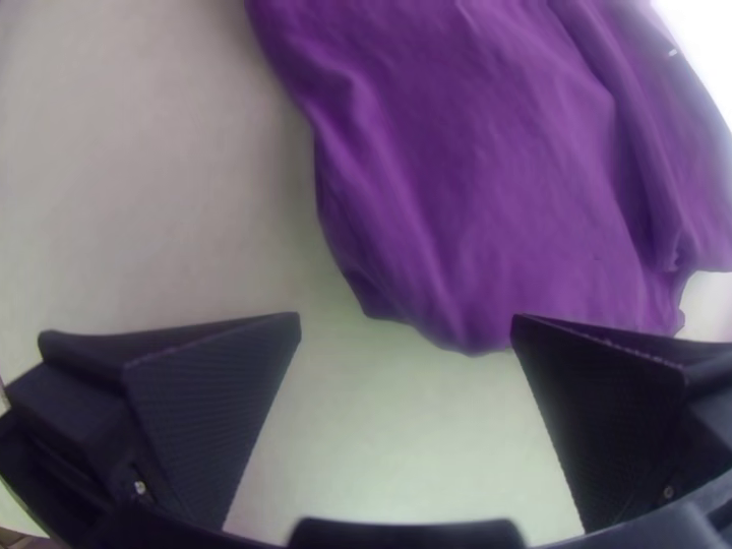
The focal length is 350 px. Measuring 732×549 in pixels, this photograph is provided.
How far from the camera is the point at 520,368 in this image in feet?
0.54

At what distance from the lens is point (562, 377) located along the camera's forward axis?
0.243 feet

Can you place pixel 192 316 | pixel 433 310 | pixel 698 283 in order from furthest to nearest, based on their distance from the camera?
pixel 698 283, pixel 192 316, pixel 433 310

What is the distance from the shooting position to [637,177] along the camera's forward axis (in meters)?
0.15

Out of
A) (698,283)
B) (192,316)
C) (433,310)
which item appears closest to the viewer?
(433,310)

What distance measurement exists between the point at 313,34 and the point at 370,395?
0.542 ft

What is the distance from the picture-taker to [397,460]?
15.8 cm

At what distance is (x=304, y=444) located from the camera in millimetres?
153

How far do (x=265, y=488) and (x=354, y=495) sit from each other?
0.149ft

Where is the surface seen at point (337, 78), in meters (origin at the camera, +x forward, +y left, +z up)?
(0.126, 0.014, 0.079)

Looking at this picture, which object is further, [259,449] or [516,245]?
[259,449]

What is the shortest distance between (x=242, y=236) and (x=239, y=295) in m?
0.03

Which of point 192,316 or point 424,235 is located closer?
point 424,235

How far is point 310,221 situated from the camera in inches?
5.89

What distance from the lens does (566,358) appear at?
72mm

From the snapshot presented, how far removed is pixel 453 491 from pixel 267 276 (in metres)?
0.15

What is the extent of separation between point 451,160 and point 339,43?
7.2cm

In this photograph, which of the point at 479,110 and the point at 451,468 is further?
the point at 451,468

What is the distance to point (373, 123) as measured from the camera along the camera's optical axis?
4.91 inches

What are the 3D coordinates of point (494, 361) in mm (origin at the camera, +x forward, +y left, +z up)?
(163, -63, -45)

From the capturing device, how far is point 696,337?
0.19 metres

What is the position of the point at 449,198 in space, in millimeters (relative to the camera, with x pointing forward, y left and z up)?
(123, -31, 28)

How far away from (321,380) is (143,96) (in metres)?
0.17
